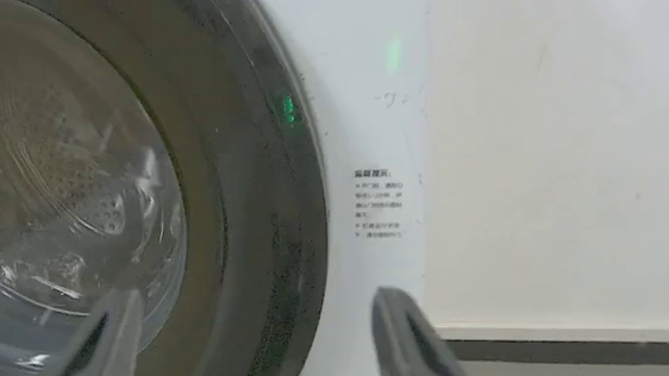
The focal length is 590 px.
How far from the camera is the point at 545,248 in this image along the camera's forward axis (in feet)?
3.102

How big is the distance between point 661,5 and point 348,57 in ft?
2.088

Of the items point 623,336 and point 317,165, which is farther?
point 623,336

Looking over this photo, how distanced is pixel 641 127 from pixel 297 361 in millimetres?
699

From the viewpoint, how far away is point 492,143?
35.34 inches

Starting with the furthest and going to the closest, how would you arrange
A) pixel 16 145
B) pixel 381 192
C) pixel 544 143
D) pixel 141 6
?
pixel 544 143 > pixel 16 145 > pixel 381 192 > pixel 141 6

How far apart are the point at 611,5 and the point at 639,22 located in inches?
1.70

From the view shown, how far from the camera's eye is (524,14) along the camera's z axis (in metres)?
0.841

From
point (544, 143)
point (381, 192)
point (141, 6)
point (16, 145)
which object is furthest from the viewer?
point (544, 143)

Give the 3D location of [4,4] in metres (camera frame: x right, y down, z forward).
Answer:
(-0.213, -0.120, 0.368)

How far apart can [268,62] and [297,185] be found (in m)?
0.068

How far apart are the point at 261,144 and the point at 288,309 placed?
0.345ft

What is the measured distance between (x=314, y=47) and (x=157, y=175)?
0.502 ft

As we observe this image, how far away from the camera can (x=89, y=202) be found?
0.449 m

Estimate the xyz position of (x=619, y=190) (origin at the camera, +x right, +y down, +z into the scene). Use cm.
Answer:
(40.5, 0.9, 91.2)

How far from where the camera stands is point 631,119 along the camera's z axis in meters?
0.879

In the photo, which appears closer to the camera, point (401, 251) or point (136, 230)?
point (401, 251)

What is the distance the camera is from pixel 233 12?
12.60 inches

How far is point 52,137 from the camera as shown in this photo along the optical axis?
0.430 m

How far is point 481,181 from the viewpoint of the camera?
3.010 feet

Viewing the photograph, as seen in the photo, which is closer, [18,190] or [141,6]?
[141,6]

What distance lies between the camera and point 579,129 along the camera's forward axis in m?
0.886

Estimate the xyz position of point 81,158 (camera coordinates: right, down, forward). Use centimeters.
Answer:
(-19.5, -2.4, 43.6)
